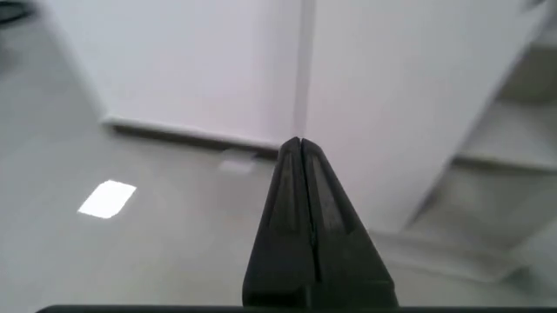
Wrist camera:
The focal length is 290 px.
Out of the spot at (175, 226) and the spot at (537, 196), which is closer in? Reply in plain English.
The spot at (175, 226) and the spot at (537, 196) differ in depth, and the closer of them is the spot at (537, 196).

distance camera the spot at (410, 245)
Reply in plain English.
The range from the camera to the spot at (410, 245) is 58.5 centimeters.

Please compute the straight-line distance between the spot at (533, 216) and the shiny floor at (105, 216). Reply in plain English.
From the spot at (533, 216) to the shiny floor at (105, 216) it is 91.7 centimeters.

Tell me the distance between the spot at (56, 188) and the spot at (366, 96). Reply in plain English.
The 3D distance between the spot at (56, 188) and the spot at (366, 96) comes to 88.6 centimeters.

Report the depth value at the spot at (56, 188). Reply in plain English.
The camera is separated from the spot at (56, 188) by 80.0 centimeters.

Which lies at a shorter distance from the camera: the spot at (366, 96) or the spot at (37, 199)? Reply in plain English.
In the comparison between the spot at (366, 96) and the spot at (37, 199), the closer to the camera is the spot at (366, 96).

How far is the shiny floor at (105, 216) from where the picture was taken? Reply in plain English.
The distance from the camera to the shiny floor at (105, 216) is 74.4 centimeters.

